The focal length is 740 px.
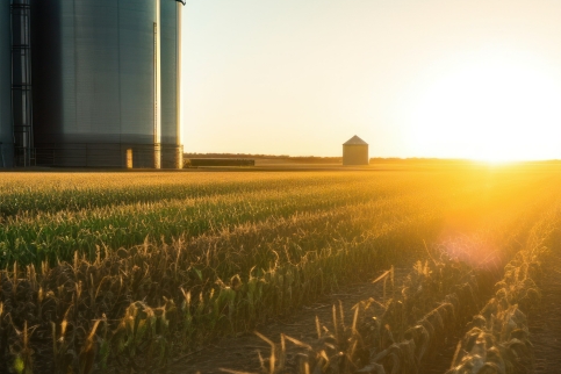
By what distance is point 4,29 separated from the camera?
162 feet

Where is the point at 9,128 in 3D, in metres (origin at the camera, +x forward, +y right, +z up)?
(49.51, -17.43, 3.72)

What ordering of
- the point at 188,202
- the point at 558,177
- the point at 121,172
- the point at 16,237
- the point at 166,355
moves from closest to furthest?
the point at 166,355 < the point at 16,237 < the point at 188,202 < the point at 121,172 < the point at 558,177

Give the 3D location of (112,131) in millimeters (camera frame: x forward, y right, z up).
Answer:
(49779, -10991, 3564)

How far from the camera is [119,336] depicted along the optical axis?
667 cm

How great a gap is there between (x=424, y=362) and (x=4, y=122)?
46.4 meters

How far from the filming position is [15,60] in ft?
164

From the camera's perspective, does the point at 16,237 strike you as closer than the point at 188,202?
Yes

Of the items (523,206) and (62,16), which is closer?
(523,206)

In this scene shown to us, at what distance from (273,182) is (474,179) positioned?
80.0 ft

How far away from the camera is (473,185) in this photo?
45.3 metres

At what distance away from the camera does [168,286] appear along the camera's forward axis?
9266mm

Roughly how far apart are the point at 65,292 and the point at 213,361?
1860 mm

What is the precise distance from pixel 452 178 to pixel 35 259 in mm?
52033

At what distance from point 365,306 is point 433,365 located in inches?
33.7

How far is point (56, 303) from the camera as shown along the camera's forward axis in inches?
292

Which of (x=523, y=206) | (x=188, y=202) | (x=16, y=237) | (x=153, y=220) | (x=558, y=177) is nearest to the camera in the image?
(x=16, y=237)

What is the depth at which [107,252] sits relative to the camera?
390 inches

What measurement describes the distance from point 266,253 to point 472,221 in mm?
9909

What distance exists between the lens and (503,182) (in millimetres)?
51661

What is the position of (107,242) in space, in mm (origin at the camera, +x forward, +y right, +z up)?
(12875, -2951, -955)

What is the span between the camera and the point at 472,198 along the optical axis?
30.8 meters

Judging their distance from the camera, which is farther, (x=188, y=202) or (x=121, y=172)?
(x=121, y=172)
